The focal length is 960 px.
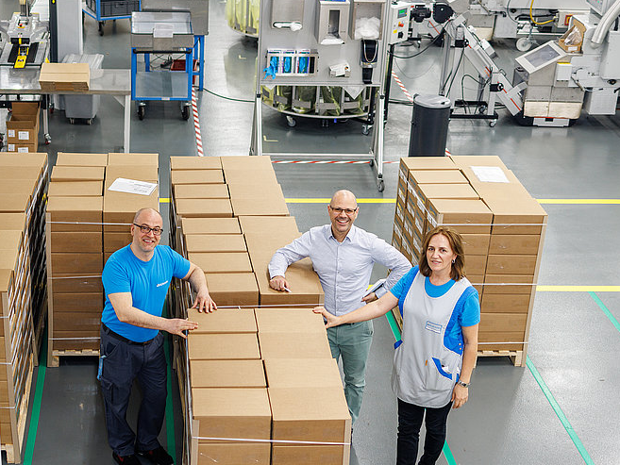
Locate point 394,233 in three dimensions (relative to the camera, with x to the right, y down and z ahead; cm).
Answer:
(79, 1, 921)

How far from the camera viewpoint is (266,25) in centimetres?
1131

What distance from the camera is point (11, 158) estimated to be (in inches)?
324

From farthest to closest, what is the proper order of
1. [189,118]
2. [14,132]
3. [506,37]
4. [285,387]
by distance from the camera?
[506,37] → [189,118] → [14,132] → [285,387]

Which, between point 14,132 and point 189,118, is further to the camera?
point 189,118

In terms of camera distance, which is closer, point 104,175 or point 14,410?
point 14,410

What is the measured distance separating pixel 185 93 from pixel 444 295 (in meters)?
7.31

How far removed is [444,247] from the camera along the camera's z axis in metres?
5.46

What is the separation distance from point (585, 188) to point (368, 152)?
2.65 metres

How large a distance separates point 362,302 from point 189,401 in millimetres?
1563

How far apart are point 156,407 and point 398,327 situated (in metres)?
2.86

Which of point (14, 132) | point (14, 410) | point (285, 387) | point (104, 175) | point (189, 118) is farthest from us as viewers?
point (189, 118)

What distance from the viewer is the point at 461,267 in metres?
5.58

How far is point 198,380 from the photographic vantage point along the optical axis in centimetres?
537

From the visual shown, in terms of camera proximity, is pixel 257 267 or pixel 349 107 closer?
pixel 257 267

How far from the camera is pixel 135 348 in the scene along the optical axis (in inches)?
240

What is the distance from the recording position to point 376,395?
7545 millimetres

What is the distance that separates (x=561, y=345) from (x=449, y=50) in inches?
233

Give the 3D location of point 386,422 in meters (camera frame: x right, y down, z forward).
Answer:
(0.56, 1.41, 7.25)

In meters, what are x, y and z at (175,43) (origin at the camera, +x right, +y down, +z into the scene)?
(-1.73, -2.44, 12.32)

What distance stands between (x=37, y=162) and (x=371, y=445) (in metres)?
3.76

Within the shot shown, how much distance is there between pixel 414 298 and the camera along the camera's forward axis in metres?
5.67

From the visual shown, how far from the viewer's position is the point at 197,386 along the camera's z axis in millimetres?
5317
